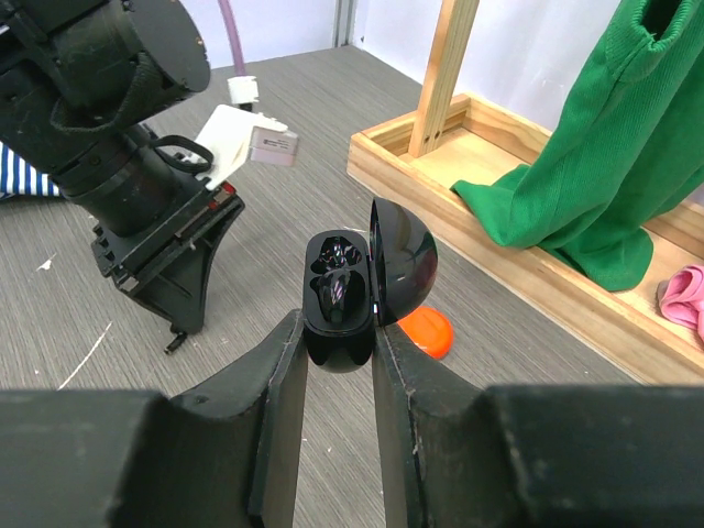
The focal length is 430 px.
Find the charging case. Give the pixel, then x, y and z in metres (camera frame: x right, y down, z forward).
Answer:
[332, 288], at (-0.004, 0.005, 0.119)

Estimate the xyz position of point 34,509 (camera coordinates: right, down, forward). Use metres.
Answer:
(-0.021, 0.016, 0.029)

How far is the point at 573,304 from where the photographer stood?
1.244ft

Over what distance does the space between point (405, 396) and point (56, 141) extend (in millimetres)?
232

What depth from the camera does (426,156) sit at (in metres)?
0.567

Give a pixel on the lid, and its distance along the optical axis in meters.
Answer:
(406, 256), 0.114 meters

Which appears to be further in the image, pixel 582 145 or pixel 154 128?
pixel 154 128

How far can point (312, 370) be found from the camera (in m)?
0.342

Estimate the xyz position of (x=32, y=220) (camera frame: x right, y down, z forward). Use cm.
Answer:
(-30.7, -4.7, 41.9)

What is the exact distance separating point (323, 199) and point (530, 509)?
0.472 metres

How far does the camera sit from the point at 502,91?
2.143 ft

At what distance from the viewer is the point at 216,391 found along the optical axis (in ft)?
0.263

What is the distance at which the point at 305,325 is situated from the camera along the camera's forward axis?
0.121 metres

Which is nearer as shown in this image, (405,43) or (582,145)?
(582,145)

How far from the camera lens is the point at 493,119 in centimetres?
59.0

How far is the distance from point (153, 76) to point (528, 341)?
1.145ft

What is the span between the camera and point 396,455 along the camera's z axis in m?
0.075

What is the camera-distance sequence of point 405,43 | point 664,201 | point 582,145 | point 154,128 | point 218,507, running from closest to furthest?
point 218,507, point 582,145, point 664,201, point 154,128, point 405,43

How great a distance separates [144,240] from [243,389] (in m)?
0.214
